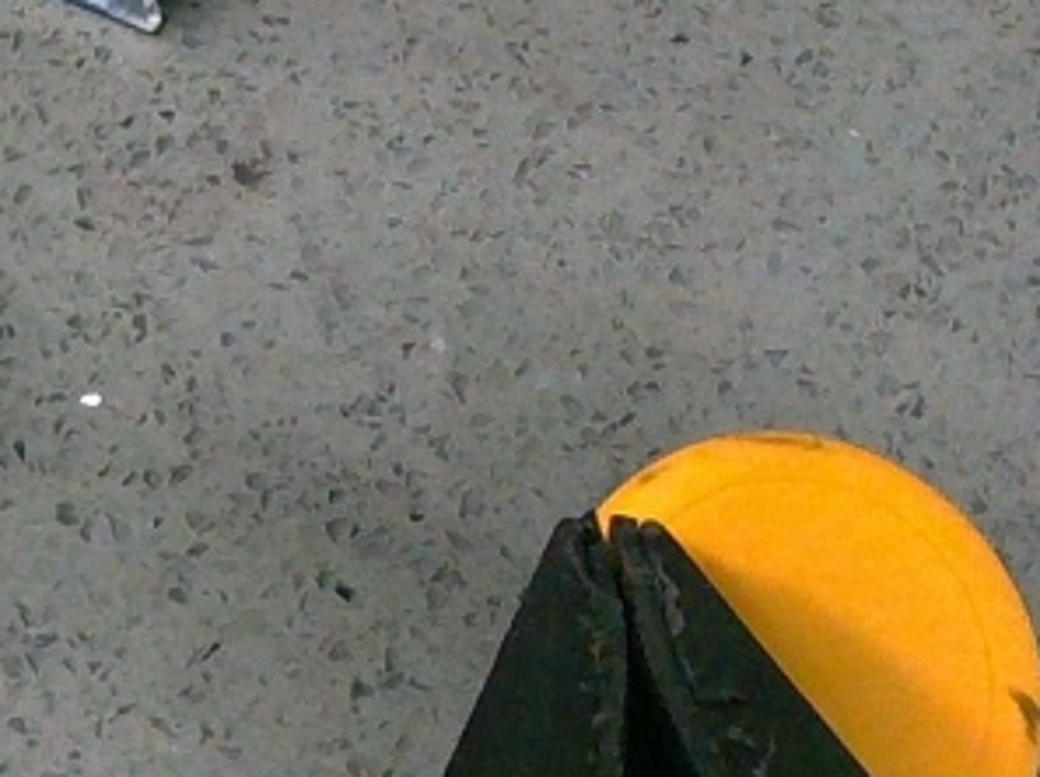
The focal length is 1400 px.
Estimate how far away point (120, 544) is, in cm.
18.6
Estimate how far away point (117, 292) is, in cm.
20.1
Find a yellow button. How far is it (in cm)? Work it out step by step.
Location: (870, 656)
Opposite edges: (702, 442), (1038, 774)
Size in pixels = √((1038 - 702)² + (774 - 442)²) = 472 px
True size ≈ 3.5 cm
Depth = focal length · true size / size in pixels = 1400 · 3.5 / 472 = 10.4 cm
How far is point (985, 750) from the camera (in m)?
0.102
